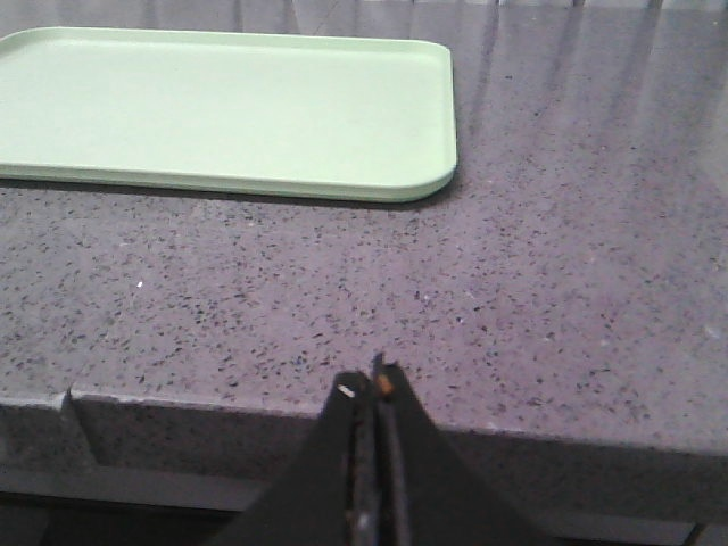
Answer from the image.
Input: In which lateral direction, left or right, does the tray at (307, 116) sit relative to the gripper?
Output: Left
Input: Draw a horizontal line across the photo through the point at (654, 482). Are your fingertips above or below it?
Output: Above
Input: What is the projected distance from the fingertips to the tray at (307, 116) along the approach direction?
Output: 27 centimeters
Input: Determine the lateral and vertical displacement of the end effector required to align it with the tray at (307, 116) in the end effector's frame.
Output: 4 centimeters left, 3 centimeters up
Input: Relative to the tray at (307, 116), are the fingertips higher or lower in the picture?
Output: Lower
